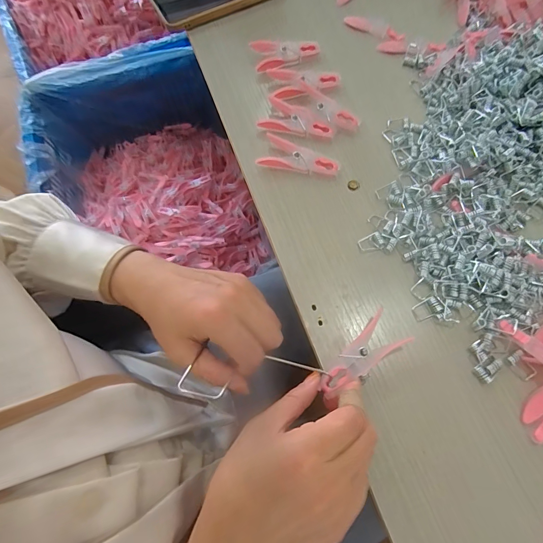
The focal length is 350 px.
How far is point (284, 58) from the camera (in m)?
0.385
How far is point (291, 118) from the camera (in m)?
0.347
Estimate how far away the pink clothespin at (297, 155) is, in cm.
33.9
